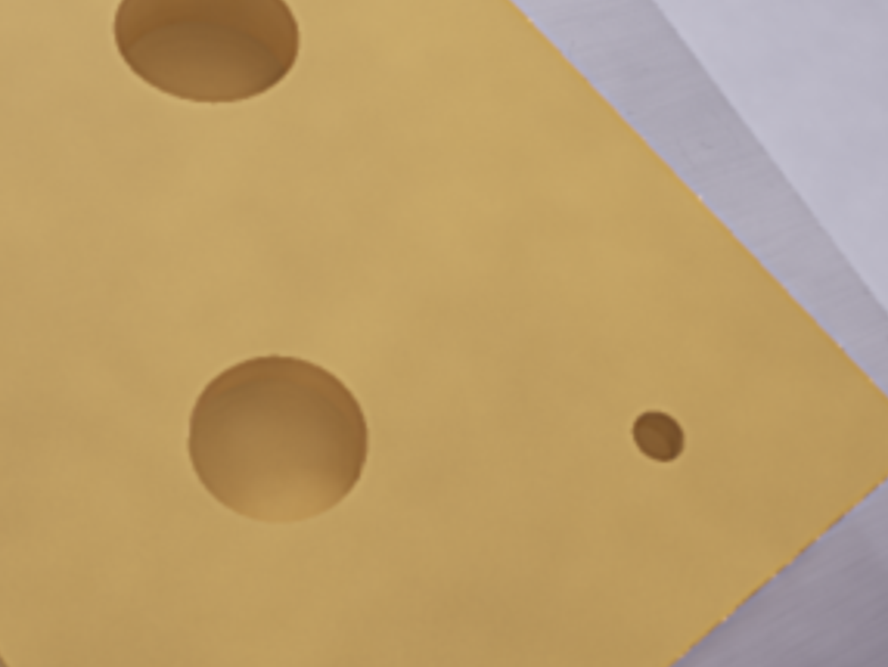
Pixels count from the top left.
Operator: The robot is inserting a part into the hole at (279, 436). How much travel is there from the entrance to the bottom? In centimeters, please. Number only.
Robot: 1.0
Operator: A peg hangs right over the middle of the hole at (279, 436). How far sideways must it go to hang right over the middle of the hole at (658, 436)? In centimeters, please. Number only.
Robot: 7.8
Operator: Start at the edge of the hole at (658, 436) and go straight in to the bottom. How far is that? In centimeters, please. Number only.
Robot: 0.8
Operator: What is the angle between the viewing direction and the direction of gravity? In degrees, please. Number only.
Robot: 31
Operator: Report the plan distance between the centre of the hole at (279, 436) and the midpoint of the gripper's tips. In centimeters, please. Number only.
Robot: 7.6
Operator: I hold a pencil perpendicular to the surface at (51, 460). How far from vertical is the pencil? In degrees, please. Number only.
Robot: 0
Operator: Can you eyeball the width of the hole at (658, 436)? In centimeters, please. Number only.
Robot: 1.1
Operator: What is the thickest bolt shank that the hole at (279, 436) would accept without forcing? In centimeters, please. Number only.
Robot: 3.5
